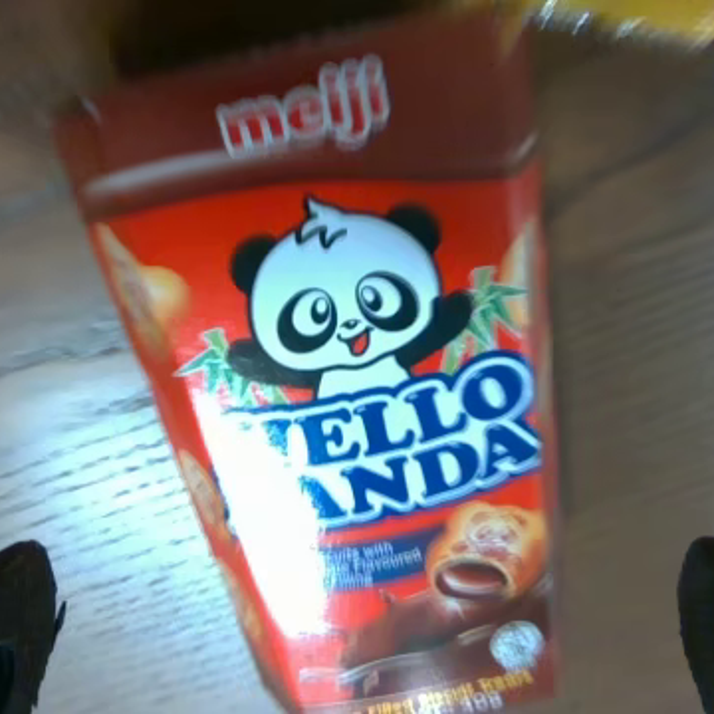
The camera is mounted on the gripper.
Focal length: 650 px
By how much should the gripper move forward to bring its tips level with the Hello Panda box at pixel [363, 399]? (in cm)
2.4cm
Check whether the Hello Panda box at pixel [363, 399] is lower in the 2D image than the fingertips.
no
